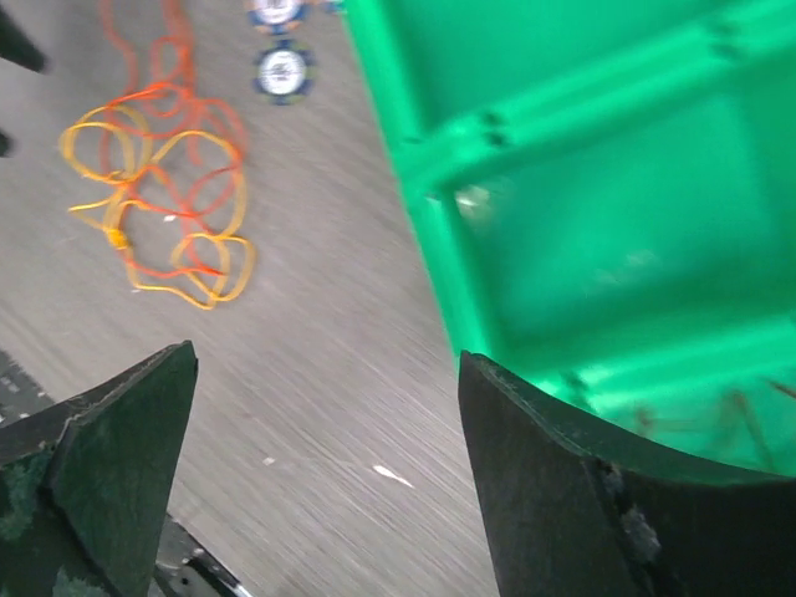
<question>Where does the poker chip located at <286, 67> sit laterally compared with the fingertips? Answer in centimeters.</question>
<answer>left: 3 centimetres</answer>
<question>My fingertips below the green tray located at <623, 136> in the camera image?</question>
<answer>yes</answer>
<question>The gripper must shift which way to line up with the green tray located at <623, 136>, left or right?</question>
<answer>right</answer>
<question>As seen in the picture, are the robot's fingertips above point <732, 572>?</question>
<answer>yes</answer>
